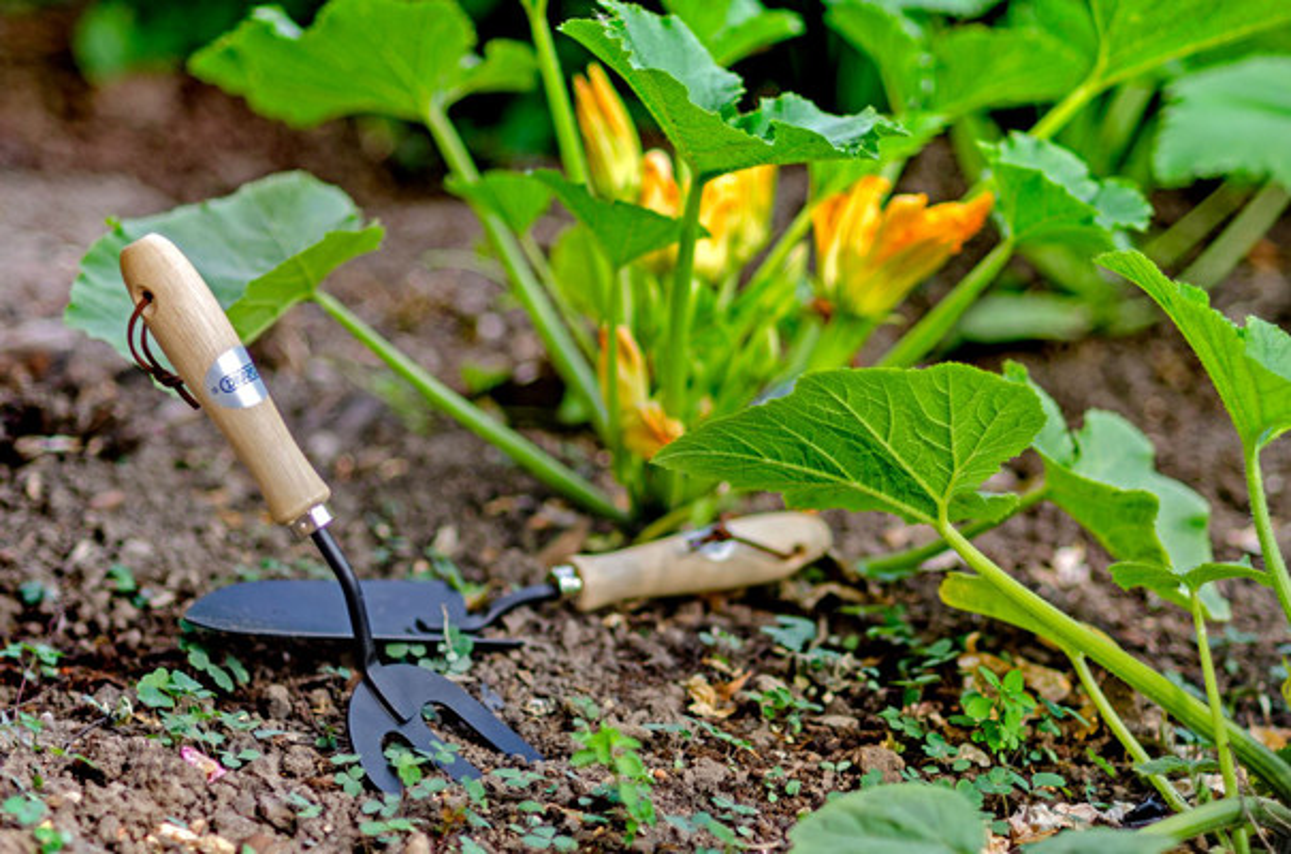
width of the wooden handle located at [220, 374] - 1 inch
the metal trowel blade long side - 6 inches
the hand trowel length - 12 inches
